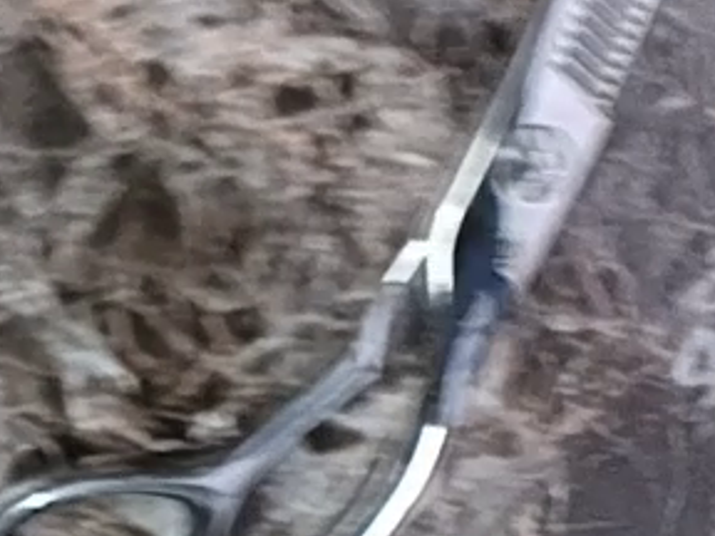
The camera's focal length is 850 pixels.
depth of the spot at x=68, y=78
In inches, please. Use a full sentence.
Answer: The spot at x=68, y=78 has a depth from the camera of 3 in.
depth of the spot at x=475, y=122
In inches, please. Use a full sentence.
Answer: The spot at x=475, y=122 has a depth from the camera of 4 in.
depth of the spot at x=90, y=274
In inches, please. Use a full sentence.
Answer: The spot at x=90, y=274 has a depth from the camera of 3 in.
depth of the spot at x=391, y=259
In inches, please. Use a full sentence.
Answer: The spot at x=391, y=259 has a depth from the camera of 4 in.
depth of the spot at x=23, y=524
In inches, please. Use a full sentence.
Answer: The spot at x=23, y=524 has a depth from the camera of 3 in.
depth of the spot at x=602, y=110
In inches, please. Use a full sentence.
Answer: The spot at x=602, y=110 has a depth from the camera of 4 in.
